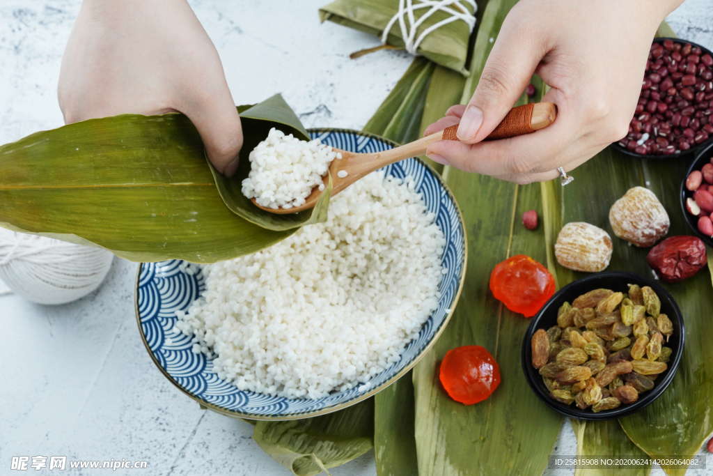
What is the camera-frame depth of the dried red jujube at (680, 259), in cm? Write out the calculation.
Edge pixels: (646, 259), (706, 259)
Real span across the line of sight ≈ 3.9 cm
Span in pixels = 706 − 646 = 60 px
Focal length ≈ 1090 px
Distance from the camera = focal length × real span ÷ span in pixels = 1090 × 3.9 ÷ 60 = 70.8 cm
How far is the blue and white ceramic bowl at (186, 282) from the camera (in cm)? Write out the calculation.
Edge pixels: (179, 390), (443, 180)
Real span across the line of sight ≈ 21.7 cm
Span in pixels = √((443 − 179)² + (390 − 180)²) = 337 px
Distance from the camera = focal length × real span ÷ span in pixels = 1090 × 21.7 ÷ 337 = 70.2 cm
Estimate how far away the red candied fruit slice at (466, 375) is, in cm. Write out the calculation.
Edge pixels: (439, 376), (500, 376)
Real span across the line of sight ≈ 3.9 cm
Span in pixels = 500 − 439 = 61 px
Distance from the camera = focal length × real span ÷ span in pixels = 1090 × 3.9 ÷ 61 = 69.7 cm
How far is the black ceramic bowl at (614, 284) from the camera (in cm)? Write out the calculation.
Edge pixels: (522, 345), (683, 345)
Real span across the line of sight ≈ 10.2 cm
Span in pixels = 683 − 522 = 161 px
Distance from the camera = focal length × real span ÷ span in pixels = 1090 × 10.2 ÷ 161 = 69.1 cm
